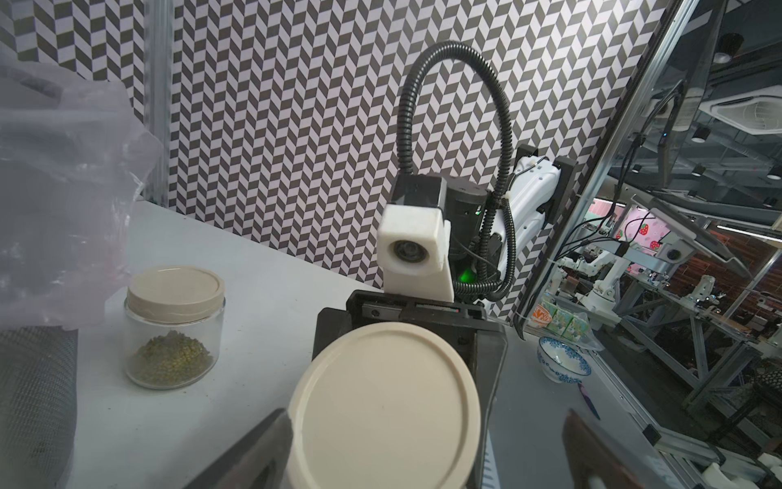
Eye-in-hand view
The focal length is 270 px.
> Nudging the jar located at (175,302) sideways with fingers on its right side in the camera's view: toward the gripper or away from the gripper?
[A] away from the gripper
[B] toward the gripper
A
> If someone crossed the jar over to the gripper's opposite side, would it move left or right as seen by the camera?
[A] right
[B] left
A
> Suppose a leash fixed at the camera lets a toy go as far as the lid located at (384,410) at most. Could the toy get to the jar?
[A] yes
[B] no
B
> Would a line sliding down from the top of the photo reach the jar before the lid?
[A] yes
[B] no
A
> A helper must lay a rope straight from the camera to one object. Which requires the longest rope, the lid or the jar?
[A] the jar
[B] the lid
A
